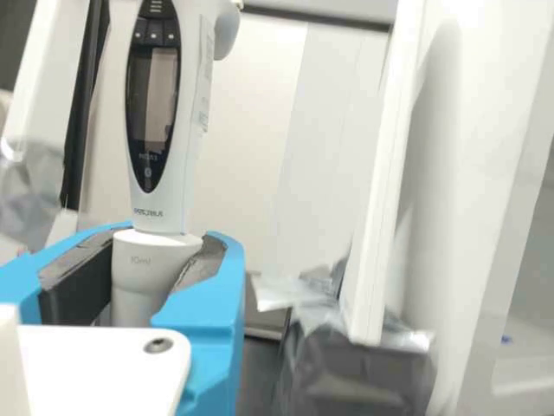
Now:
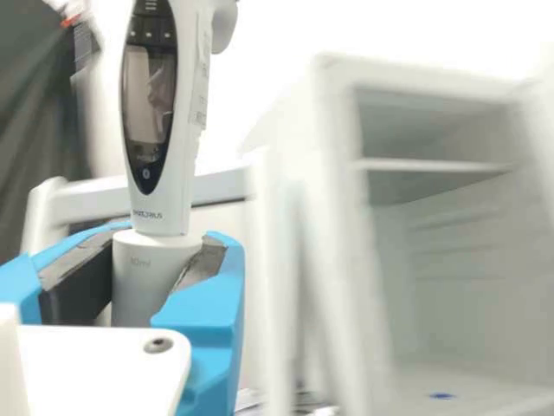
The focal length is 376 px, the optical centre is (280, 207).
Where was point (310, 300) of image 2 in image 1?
[419, 197]
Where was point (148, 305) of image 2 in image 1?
moved
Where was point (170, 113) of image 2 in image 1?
moved
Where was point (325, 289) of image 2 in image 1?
[459, 188]
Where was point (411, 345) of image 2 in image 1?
hidden
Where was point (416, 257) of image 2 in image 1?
hidden
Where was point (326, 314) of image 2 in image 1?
[449, 219]
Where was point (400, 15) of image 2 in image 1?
out of view
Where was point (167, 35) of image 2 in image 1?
moved
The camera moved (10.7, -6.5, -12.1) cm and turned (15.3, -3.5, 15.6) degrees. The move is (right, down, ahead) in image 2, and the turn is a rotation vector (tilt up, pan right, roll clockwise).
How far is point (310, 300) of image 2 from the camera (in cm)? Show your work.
Same point in image 1: (419, 197)
Lens distortion: small
With the camera's turn undone = (419, 197) rotated by (-15.3, 3.5, -15.6) degrees = (454, 256)
Disparity in x = 454 - 310 = 144 px
Pixels from centre = 454 - 280 = 174 px
Depth = (focal length * move right - pixels from centre * move ahead) / disparity = (376 * 10.7 - 174 * (-12.1)) / 144 = (4023.2 - (-2105.4)) / 144 = 6128.6 / 144 = 42.6 cm
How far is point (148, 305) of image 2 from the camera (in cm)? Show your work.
Same point in image 1: it moved, so can't triangulate
Depth by eye ≈ 11.4 cm
